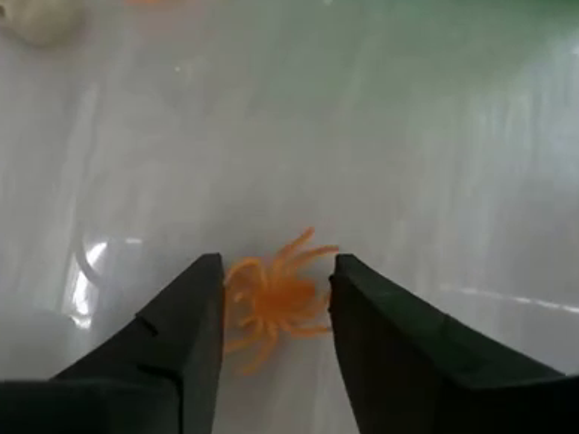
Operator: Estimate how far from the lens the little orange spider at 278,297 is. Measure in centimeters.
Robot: It's about 11.2 centimeters away.
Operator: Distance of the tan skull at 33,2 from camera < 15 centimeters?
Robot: Yep
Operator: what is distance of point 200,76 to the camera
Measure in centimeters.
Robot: Roughly 11.5 centimeters.
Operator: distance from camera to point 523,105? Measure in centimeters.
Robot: The camera is 13.3 centimeters from point 523,105.
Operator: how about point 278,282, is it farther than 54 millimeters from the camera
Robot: Yep
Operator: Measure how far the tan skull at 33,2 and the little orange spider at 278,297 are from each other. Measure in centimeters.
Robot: Roughly 8.7 centimeters.
